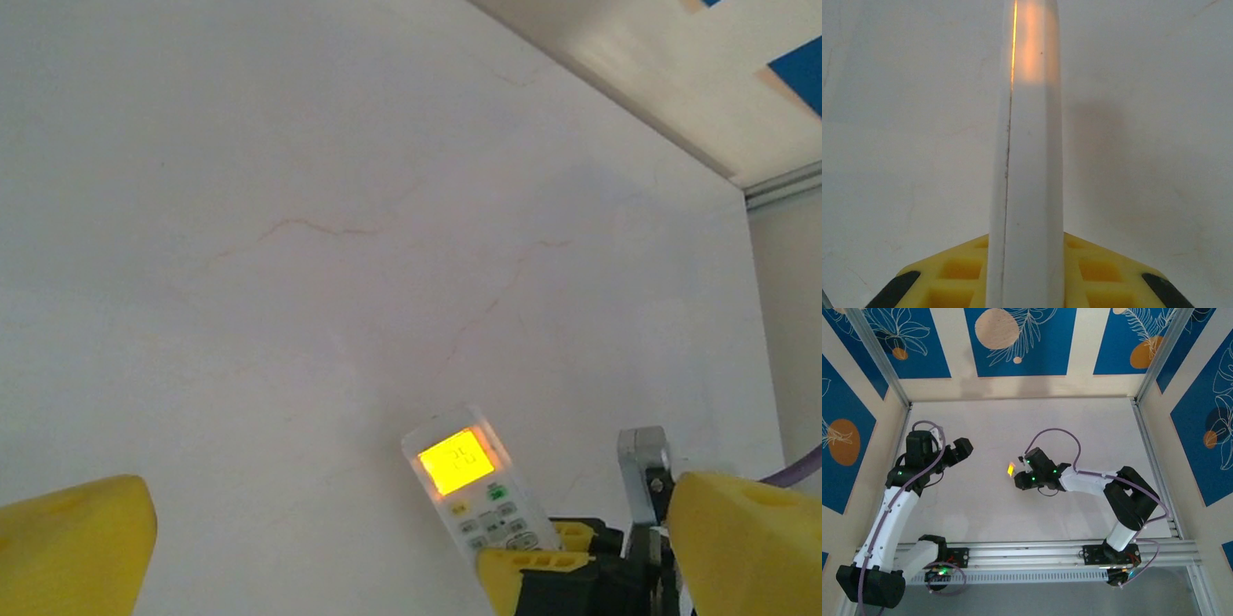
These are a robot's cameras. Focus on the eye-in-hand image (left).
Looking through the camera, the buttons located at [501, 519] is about 311 mm away.
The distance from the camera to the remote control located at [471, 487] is 315 mm.
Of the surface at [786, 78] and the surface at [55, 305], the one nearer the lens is the surface at [55, 305].
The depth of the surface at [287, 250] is 354 mm.
